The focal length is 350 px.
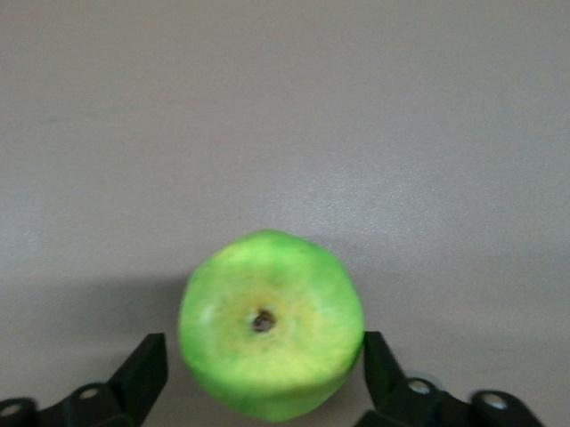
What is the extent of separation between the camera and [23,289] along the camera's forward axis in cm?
18.0

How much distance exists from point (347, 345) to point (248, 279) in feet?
0.15

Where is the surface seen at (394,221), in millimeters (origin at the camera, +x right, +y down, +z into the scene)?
(57, 4, 184)

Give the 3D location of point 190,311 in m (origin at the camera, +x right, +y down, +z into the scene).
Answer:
(-0.036, 0.036, 0.128)

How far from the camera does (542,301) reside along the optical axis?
179 mm

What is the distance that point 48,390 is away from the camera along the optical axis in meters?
0.17

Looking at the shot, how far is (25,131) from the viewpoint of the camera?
0.19 m

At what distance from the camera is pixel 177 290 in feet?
0.59

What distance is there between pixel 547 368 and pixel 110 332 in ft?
0.74

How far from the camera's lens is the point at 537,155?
0.19m

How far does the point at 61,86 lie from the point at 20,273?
0.10 metres

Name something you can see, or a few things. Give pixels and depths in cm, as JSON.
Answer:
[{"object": "apple", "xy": [272, 334], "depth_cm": 12.5}]

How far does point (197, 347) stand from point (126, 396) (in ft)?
0.09

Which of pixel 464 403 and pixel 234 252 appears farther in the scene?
pixel 234 252

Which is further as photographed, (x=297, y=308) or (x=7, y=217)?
(x=7, y=217)

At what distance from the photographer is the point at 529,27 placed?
0.20 m

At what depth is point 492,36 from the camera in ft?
0.64

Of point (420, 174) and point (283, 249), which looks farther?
point (420, 174)
